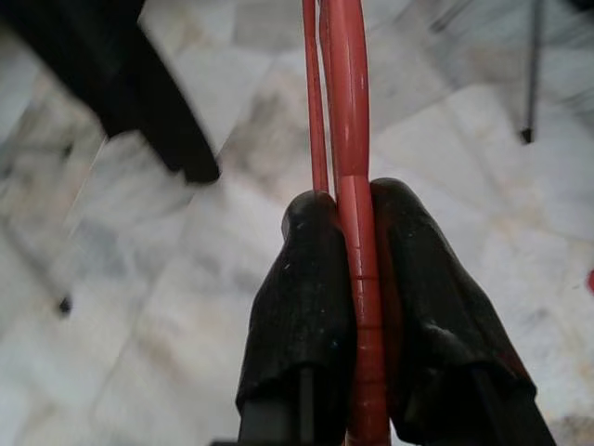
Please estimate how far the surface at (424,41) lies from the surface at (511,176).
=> About 450 millimeters.
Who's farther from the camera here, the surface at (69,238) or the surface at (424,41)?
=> The surface at (424,41).
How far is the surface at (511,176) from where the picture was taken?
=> About 825 millimeters.
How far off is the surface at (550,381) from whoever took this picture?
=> About 635 millimeters.
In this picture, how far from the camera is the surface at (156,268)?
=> About 822 millimeters.
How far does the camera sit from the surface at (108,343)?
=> About 766 millimeters.
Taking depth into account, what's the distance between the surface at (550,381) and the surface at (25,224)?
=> About 1162 millimeters.
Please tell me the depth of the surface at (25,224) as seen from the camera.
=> About 910 millimeters.
